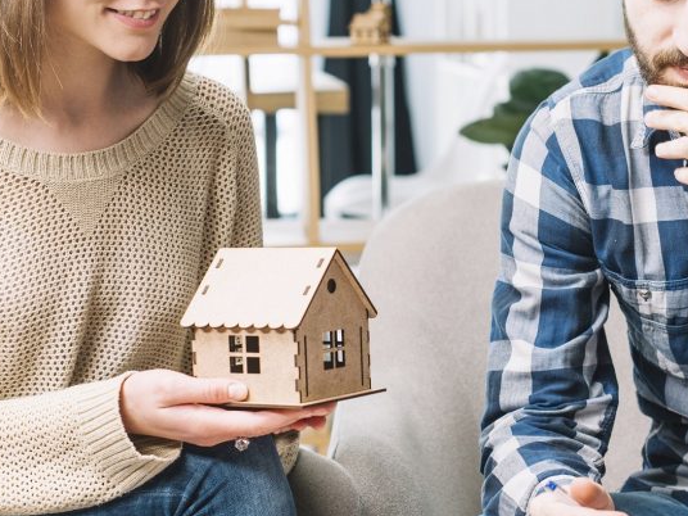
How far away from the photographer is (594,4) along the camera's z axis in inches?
168

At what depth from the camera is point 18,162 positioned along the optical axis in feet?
4.58

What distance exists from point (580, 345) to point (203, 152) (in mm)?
440

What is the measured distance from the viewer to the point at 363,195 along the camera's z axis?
13.7ft

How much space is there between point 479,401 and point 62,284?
63 cm

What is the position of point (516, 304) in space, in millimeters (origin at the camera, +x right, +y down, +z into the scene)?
(180, 49, 1473)

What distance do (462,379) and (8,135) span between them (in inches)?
26.8

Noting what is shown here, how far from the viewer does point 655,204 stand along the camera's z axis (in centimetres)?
145

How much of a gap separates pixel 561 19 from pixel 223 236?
3001 mm

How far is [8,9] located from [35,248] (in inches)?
8.9

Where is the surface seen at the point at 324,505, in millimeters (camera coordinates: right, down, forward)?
(-21, 258, 1484)

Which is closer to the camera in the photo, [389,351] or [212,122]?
[212,122]

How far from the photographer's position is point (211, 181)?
4.94 feet

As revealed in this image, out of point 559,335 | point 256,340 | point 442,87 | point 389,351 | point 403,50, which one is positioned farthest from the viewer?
point 442,87

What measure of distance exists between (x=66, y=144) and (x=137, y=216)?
99 mm

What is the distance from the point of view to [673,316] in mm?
1445

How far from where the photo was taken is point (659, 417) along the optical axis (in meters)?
1.56

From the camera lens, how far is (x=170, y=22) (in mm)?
1494

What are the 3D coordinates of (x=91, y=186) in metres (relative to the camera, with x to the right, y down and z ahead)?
(-0.25, -0.07, 1.42)

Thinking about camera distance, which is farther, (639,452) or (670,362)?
(639,452)

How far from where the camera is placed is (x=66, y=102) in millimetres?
1450

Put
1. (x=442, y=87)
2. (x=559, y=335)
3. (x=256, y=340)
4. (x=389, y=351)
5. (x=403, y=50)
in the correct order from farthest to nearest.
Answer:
(x=442, y=87) > (x=403, y=50) > (x=389, y=351) > (x=559, y=335) > (x=256, y=340)

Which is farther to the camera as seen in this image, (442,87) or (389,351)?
(442,87)
